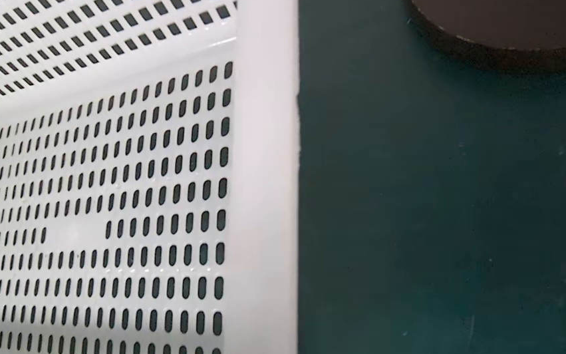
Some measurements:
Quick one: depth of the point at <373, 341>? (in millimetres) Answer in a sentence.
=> Measured from the camera, the point at <373, 341> is 214 millimetres away.
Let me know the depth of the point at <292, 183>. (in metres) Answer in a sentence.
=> The point at <292, 183> lies at roughly 0.11 metres from the camera.
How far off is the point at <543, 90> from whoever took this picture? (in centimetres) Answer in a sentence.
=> Relative to the camera, the point at <543, 90> sits at a depth of 23 centimetres.
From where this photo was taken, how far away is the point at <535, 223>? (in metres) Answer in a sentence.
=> The point at <535, 223> is at a depth of 0.21 metres.
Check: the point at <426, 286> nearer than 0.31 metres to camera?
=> Yes.
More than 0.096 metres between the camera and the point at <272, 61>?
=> Yes.
